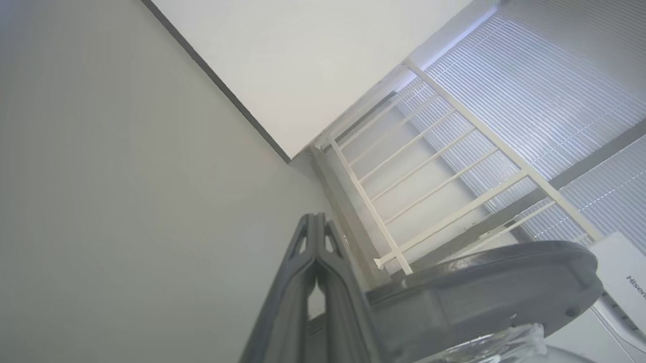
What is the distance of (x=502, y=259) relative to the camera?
0.167m

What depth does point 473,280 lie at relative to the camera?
0.549ft

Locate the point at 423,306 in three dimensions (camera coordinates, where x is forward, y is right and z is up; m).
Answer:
(0.163, 0.066, -0.087)

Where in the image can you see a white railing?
(429, 167)

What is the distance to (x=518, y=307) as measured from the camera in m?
0.177

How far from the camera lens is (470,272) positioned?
0.166m

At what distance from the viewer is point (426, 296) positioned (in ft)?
0.535

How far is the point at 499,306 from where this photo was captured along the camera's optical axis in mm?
171

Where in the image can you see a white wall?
(303, 61)

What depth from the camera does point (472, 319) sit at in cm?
16.8

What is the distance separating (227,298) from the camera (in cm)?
63.2
